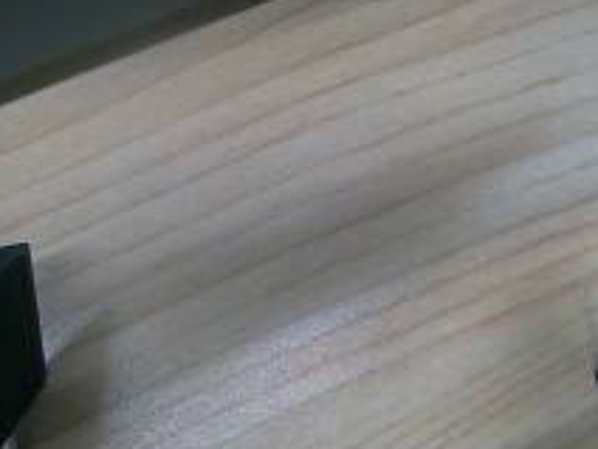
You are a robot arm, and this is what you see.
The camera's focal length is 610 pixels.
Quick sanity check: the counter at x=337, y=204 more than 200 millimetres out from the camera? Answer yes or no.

no

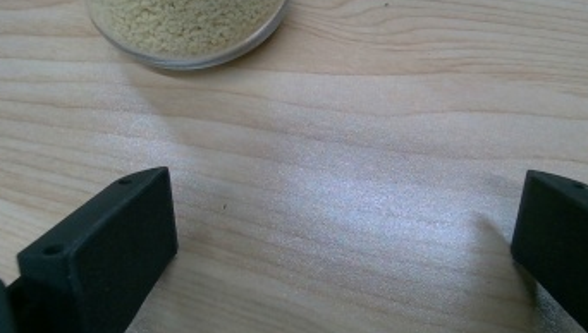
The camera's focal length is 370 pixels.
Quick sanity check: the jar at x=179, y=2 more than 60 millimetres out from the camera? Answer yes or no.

yes

